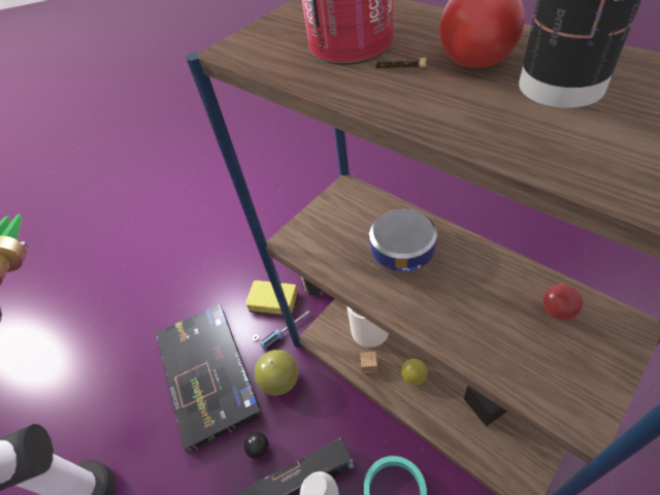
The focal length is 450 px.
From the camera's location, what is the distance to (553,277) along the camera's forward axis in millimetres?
541

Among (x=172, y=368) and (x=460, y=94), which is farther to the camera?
(x=172, y=368)

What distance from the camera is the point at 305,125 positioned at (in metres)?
1.311

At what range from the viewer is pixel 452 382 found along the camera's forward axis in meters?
0.754

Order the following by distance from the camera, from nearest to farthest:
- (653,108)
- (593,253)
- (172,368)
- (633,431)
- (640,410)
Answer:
(653,108) < (633,431) < (640,410) < (172,368) < (593,253)

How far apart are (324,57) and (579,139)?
208mm

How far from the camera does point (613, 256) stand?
35.29 inches

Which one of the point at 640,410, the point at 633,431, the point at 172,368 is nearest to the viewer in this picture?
the point at 633,431

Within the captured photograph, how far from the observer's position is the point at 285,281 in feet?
3.126

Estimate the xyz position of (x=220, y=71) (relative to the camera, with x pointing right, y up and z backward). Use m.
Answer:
(-0.100, 0.160, -0.406)

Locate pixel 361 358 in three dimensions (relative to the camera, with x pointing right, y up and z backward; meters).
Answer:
(0.054, -0.192, -0.772)

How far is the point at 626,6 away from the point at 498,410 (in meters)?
0.572

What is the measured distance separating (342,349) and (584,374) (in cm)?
43.2

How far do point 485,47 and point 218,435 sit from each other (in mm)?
692

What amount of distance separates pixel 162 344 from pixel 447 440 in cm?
54.1

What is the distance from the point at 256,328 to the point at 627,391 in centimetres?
62.5

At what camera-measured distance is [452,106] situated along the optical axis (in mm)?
320

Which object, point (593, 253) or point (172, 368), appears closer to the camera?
point (172, 368)

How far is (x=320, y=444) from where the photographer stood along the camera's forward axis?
2.394 feet

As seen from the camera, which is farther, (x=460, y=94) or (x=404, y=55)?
(x=404, y=55)

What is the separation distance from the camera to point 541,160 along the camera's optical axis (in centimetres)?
27.4

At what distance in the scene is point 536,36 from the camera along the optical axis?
28.9 cm

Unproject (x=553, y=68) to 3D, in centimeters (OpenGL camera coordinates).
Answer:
(14.5, 11.6, -28.9)
